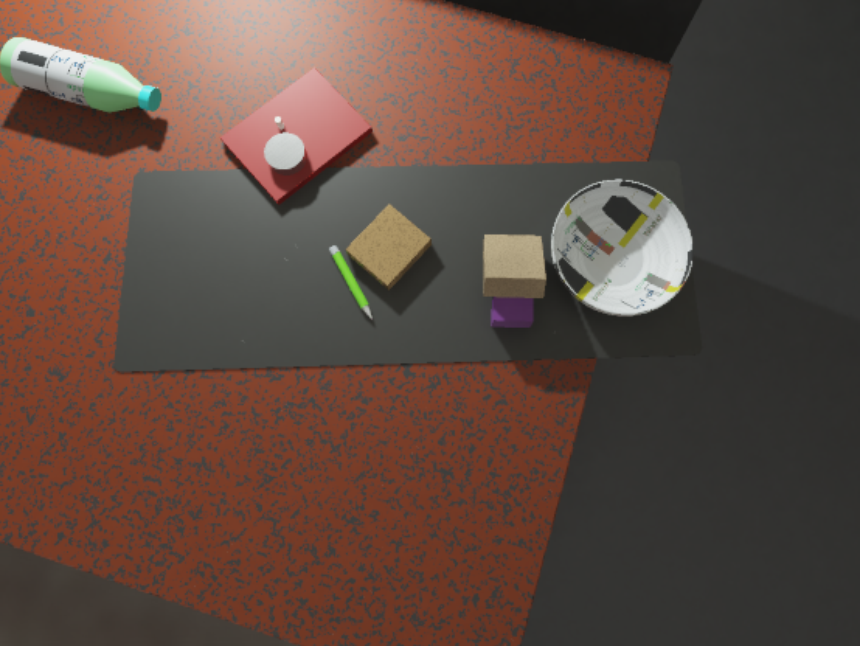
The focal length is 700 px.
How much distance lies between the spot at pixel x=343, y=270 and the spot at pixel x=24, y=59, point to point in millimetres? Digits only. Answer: 474
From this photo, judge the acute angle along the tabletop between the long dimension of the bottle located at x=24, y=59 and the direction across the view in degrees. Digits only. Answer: 17
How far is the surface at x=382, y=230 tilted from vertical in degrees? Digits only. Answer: 90
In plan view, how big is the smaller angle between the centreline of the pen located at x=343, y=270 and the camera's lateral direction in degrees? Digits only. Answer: 61
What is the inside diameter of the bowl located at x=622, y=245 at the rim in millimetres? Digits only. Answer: 164
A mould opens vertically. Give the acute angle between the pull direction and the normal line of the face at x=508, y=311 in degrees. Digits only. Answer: 1
